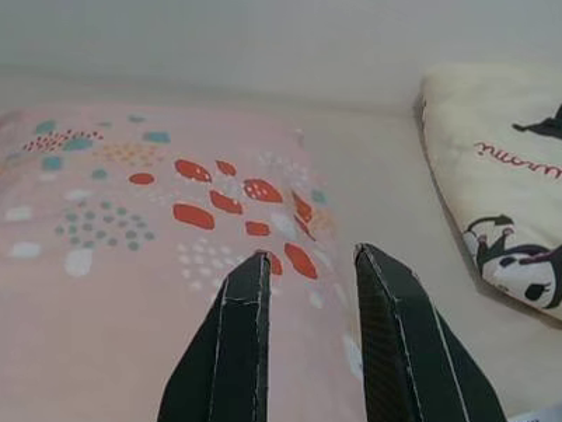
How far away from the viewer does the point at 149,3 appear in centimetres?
79.4

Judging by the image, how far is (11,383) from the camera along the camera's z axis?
253 mm

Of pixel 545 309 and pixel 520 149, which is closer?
pixel 545 309

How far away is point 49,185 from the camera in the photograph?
0.384 meters

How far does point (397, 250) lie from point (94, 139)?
330 millimetres

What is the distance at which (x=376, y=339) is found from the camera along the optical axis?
3.64 inches

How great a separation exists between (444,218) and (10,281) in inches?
19.96

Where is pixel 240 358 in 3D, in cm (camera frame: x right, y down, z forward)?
(-0.6, 2.0, 7.9)

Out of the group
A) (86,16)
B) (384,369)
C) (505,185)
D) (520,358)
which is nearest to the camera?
(384,369)

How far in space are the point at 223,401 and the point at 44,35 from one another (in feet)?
2.812

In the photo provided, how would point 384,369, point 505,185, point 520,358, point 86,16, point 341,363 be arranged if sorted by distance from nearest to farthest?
point 384,369 → point 341,363 → point 520,358 → point 505,185 → point 86,16

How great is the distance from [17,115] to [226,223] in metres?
0.278

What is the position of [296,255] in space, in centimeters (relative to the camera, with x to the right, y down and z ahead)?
(1.1, 3.1, 39.9)

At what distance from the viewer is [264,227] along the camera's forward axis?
40.5cm

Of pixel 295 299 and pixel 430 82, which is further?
pixel 430 82

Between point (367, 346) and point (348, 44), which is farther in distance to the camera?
point (348, 44)

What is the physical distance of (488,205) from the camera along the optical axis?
24.75 inches

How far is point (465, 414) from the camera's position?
0.073 m

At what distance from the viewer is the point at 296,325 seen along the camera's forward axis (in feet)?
1.104

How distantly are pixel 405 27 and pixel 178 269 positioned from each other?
2.062 ft

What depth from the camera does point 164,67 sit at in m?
0.840

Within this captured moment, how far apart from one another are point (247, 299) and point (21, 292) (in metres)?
0.241

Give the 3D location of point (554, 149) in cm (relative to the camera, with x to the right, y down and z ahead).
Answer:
(34.9, -8.0, 75.3)
